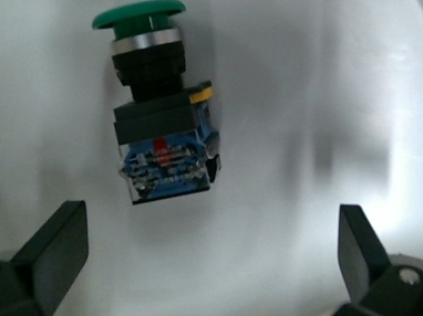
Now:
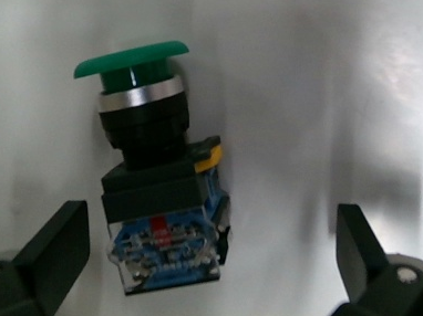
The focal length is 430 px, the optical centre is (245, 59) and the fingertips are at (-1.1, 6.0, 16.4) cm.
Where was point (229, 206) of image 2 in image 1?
[218, 139]
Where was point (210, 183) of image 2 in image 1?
[202, 116]
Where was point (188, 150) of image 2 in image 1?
[185, 88]
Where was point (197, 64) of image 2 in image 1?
[193, 25]
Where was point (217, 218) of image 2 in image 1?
[208, 143]
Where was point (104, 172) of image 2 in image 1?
[115, 106]
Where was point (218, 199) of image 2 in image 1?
[209, 132]
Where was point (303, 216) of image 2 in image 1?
[286, 155]
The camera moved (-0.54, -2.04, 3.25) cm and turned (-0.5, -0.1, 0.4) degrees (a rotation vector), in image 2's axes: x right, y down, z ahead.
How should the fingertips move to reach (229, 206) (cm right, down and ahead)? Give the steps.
Same point in image 1: (218, 139)
Lens distortion: small
Corrected for the turn = (218, 139) rotated by (0.5, 0.1, -0.4) degrees = (219, 135)
Shift in y = 135 - 206 = -71 px
Pixels from centre = 135 - 59 = 76 px
Depth = (focal length · move down - pixels from centre · move ahead) / shift = (430 · (-2.04) - 76 · 3.25) / (-71) = (-877.2 - 247) / (-71) = -1124.2 / (-71) = 15.8 cm
Right of the camera = (x - centre x) · depth / focal length = (229 - 245) · 15.8 / 430 = -0.6 cm
Down from the camera = (y - centre y) · depth / focal length = (206 - 59) · 15.8 / 430 = 5.4 cm
Offset = (right, down, depth) - fingertips = (-0.6, 5.4, 15.8) - (-1.1, 6.0, 16.4) = (0.5, -0.6, -0.6) cm
If I closed now, would that point be between the fingertips? yes
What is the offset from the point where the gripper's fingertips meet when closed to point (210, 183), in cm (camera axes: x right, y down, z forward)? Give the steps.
Same point in image 1: (202, 116)
Lens distortion: small
Corrected for the turn = (202, 116) rotated by (0.5, 0.1, -0.4) degrees = (203, 112)
Shift in y = 112 - 183 = -71 px
Pixels from centre = 112 - 59 = 53 px
Depth = (focal length · move down - pixels from centre · move ahead) / shift = (430 · (-2.04) - 53 · 3.25) / (-71) = (-877.2 - 172.25) / (-71) = -1049.45 / (-71) = 14.8 cm
Right of the camera = (x - centre x) · depth / focal length = (210 - 245) · 14.8 / 430 = -1.2 cm
Down from the camera = (y - centre y) · depth / focal length = (183 - 59) · 14.8 / 430 = 4.3 cm
Offset = (right, down, depth) - fingertips = (-1.2, 4.3, 14.8) - (-1.1, 6.0, 16.4) = (-0.1, -1.7, -1.6) cm
If I closed now, would that point be between the fingertips? no
